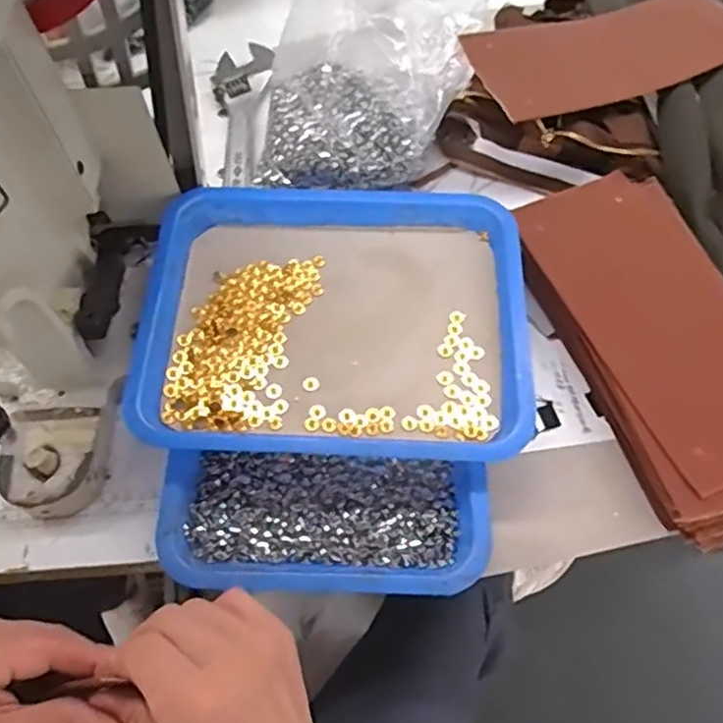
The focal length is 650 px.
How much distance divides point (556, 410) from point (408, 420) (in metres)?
0.119

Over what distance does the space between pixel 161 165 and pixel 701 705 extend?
4.726ft

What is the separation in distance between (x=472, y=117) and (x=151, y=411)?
0.390 meters

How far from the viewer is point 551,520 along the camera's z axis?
18.37 inches

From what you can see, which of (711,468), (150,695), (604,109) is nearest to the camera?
(150,695)

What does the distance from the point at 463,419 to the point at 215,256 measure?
232 mm

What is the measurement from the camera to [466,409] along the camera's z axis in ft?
1.532

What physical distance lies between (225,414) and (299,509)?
85 mm

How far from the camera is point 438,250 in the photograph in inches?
20.77

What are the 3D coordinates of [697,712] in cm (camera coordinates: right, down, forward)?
(65.3, 68.1, 133.7)

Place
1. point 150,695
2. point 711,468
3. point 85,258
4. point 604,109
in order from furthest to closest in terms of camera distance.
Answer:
point 604,109
point 85,258
point 711,468
point 150,695

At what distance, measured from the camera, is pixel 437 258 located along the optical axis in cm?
52.4

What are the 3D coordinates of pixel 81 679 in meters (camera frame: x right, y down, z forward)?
(-0.139, 0.156, 0.321)

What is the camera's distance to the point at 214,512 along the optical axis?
17.98 inches

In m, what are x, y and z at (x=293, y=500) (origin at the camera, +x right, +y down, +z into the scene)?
(-0.049, 0.099, 0.465)

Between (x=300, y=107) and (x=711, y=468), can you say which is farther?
(x=300, y=107)

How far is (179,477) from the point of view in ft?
1.475

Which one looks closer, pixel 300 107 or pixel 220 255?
pixel 220 255

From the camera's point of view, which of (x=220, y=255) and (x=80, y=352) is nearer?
(x=80, y=352)

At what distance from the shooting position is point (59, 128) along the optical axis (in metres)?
0.400

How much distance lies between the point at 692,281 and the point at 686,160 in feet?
0.387

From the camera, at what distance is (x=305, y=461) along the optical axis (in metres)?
0.472

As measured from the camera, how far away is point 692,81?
561 mm
